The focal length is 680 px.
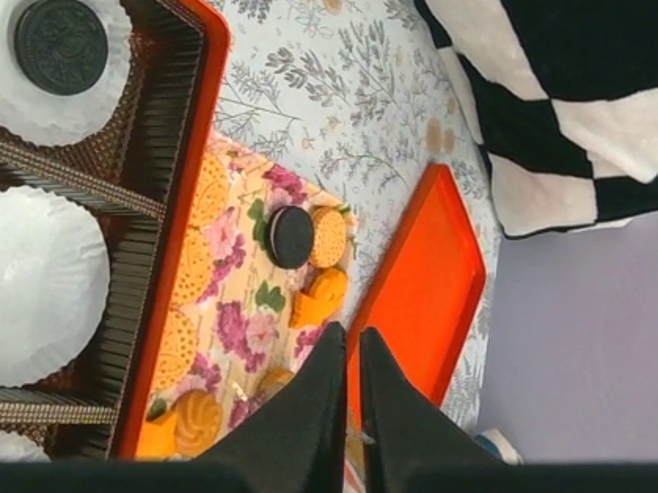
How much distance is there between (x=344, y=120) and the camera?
1.872 ft

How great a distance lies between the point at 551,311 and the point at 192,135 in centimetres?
70.4

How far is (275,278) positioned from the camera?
1.646ft

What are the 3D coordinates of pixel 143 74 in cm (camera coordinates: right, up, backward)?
(-10.2, 9.6, -38.0)

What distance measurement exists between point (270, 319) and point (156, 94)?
19.3 centimetres

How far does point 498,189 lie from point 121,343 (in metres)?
0.599

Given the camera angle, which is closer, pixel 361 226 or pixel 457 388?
pixel 361 226

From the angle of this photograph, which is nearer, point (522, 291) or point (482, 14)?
point (482, 14)

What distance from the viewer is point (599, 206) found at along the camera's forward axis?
78.2 centimetres

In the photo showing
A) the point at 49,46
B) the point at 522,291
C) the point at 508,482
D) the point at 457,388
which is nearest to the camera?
the point at 508,482

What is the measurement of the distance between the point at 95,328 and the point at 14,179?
0.284 feet

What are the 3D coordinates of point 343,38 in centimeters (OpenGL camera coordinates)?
(1.3, 17.2, -55.8)

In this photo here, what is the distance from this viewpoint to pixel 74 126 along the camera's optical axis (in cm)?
34.5

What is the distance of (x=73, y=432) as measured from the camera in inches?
13.27

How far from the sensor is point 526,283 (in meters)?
0.953

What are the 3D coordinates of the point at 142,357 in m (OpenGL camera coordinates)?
(-0.093, -0.056, -0.344)

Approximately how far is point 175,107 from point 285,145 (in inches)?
5.83

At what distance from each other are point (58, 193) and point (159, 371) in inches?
4.96

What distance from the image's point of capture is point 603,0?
20.27 inches

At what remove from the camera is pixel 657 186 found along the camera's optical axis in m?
0.738

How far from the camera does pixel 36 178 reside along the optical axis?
0.300 meters

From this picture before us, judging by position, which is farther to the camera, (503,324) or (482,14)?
(503,324)

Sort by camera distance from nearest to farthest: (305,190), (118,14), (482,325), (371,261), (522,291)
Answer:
(118,14), (305,190), (371,261), (482,325), (522,291)
